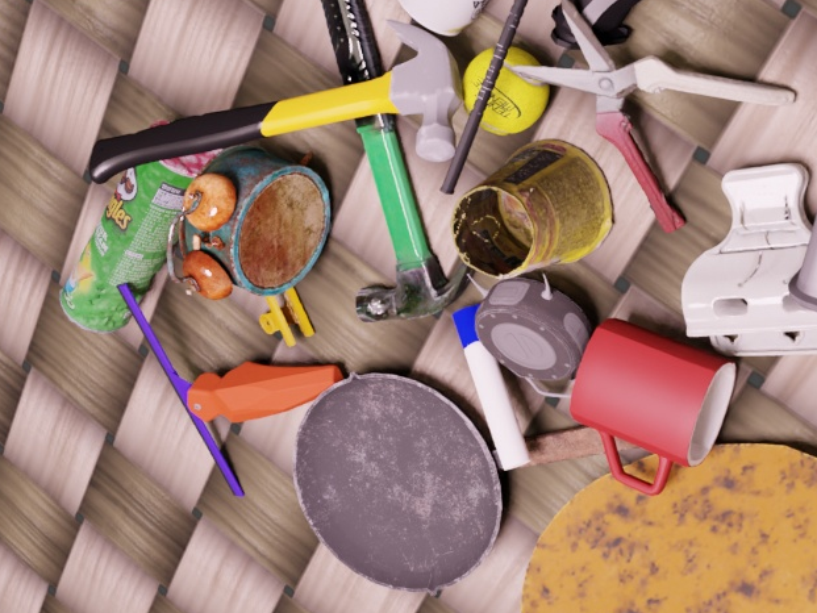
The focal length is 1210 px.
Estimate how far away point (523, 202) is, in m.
0.851
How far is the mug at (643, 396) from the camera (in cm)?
90.5
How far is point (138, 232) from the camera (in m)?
1.071
